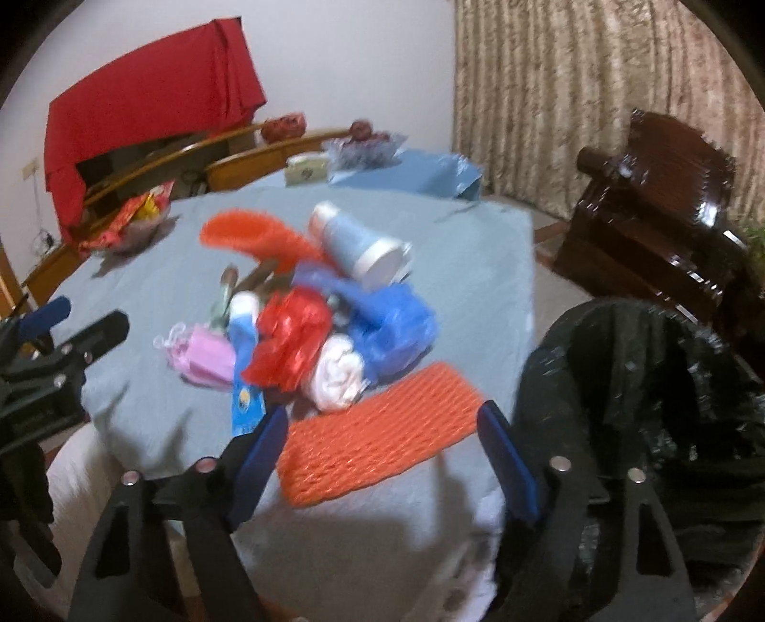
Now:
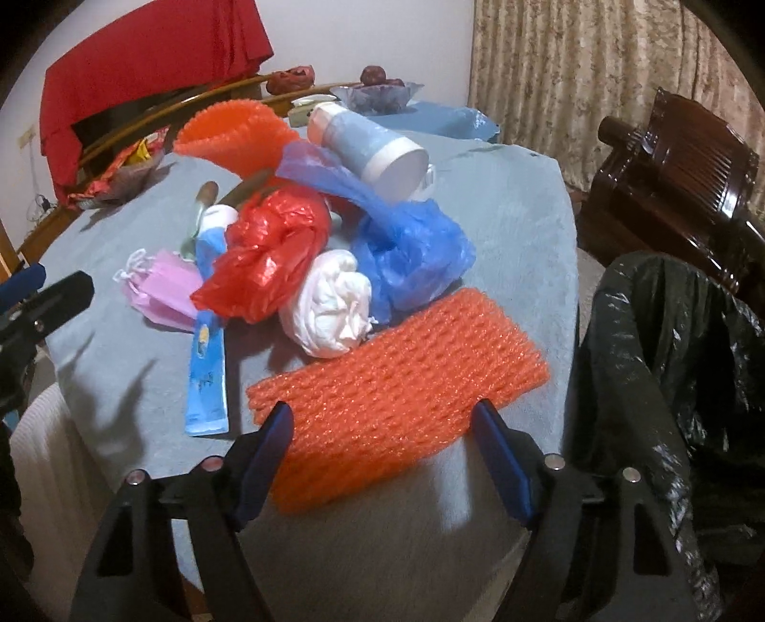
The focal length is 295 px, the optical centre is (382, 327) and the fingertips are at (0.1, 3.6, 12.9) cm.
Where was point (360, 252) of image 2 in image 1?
[354, 334]
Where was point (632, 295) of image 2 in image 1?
[573, 346]
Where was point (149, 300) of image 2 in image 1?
[190, 365]
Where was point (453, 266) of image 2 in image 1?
[421, 342]
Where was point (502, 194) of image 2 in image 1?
[473, 259]
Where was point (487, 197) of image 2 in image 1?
[459, 265]
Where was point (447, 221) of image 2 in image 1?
[417, 305]
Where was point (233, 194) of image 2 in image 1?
[251, 277]
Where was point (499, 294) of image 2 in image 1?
[460, 357]
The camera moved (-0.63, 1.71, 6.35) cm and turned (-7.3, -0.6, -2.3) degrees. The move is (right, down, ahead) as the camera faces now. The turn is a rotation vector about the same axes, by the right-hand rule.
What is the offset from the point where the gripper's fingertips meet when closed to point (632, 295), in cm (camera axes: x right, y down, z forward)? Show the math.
In image 1: (573, 346)
Lens distortion: too large to triangulate
Estimated depth ~ 13.5 cm
Right of the camera ~ 15.8 cm
Down from the camera ~ -2.0 cm
From the fingertips = (right, down, depth) - fingertips = (15.8, -2.0, 13.5) - (0.1, 3.6, 12.9) = (15.7, -5.6, 0.6) cm
Between the fingers? no
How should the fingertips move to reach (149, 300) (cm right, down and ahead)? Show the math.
In image 1: (190, 365)
Lens distortion: too large to triangulate
Estimated depth ~ 15.0 cm
Right of the camera ~ -15.5 cm
Down from the camera ~ -1.8 cm
From the fingertips = (right, down, depth) - fingertips = (-15.5, -1.8, 15.0) - (0.1, 3.6, 12.9) = (-15.6, -5.4, 2.1) cm
Between the fingers? no
